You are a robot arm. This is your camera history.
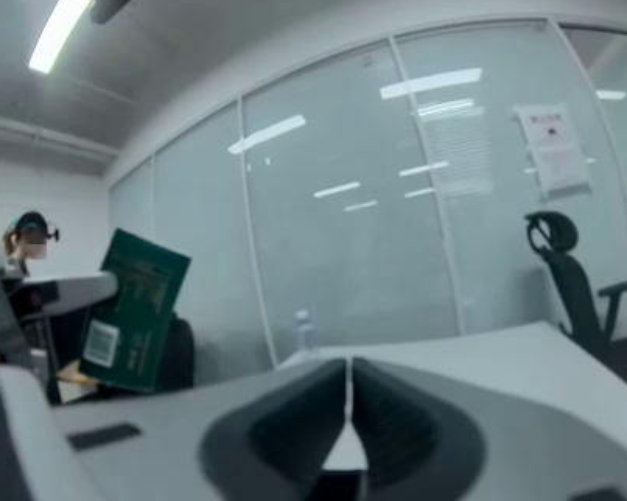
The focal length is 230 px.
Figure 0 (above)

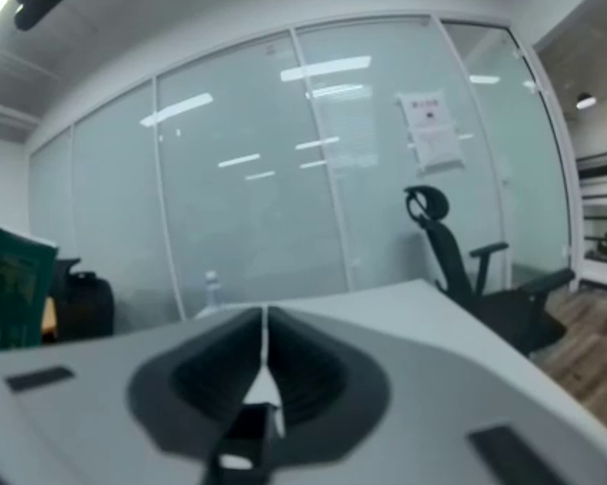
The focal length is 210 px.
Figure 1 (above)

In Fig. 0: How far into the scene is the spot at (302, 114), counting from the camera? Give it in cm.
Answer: 131.0
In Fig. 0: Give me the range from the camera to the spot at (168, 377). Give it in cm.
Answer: 71.0
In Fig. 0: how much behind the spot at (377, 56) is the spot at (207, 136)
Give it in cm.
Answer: 55.0
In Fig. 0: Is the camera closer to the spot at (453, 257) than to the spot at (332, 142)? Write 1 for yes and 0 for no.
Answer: 1
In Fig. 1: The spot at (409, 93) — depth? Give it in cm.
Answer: 108.4
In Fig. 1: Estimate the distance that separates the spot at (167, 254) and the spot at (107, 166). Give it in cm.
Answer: 93.2
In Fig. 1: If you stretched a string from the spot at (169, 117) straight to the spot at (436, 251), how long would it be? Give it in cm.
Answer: 185.4
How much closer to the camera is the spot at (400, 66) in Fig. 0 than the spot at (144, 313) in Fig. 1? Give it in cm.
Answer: 27.0
